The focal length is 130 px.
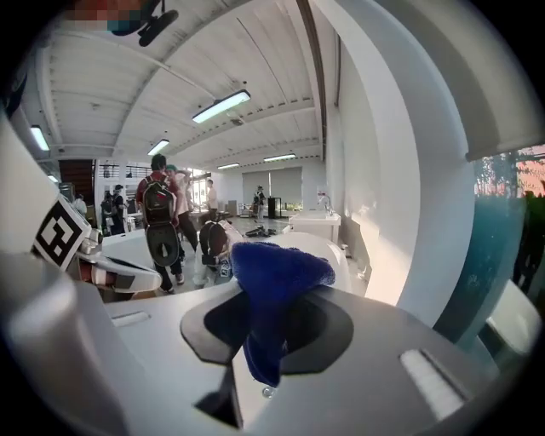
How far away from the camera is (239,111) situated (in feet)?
7.03

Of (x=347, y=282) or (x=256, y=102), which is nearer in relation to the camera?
(x=347, y=282)

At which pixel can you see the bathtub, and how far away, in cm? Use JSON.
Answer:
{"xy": [333, 249], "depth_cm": 89.0}

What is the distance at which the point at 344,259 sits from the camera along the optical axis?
0.77m

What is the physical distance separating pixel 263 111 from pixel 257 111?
0.13 m

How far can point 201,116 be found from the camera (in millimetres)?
1691

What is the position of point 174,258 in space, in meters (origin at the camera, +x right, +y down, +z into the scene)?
(-1.046, 0.451, 1.134)

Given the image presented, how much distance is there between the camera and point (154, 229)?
1.02m

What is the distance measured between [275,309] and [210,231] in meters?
0.81

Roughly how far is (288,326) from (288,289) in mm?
33

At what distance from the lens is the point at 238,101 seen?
4.913 feet

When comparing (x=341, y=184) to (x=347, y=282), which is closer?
(x=347, y=282)

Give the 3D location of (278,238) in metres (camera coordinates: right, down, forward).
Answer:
(0.060, 0.200, 1.158)

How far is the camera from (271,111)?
6.897 feet

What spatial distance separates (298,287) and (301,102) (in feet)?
9.31

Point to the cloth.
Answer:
(273, 289)

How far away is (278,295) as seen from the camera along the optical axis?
75mm

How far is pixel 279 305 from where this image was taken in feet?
0.25
